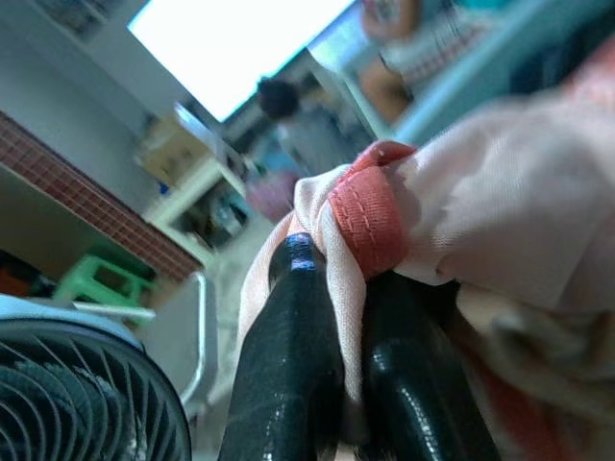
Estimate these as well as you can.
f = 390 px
Question: How much greater is the camera distance to the spot at (478, 58) than to the spot at (533, 359)?
Answer: 8.6 inches, approximately.

Question: How much greater is the camera distance to the spot at (346, 87) than to the spot at (383, 245)?
Answer: 42.9 inches, approximately.

Question: what is distance between the spot at (455, 237) and the spot at (435, 151)
Answer: Approximately 0.8 inches.

Question: Estimate the true distance between the spot at (383, 245) and the spot at (478, 58).
Answer: My estimate is 11.7 inches.

Question: Quick one: depth of the spot at (371, 206)?
Answer: The spot at (371, 206) sits about 2.7 inches away.

Question: How much distance separates the camera from the spot at (435, 151)?
Answer: Roughly 3.2 inches from the viewpoint.

Question: How far is the spot at (455, 237) from me, looking through this camera?
Answer: Close to 2.8 inches.

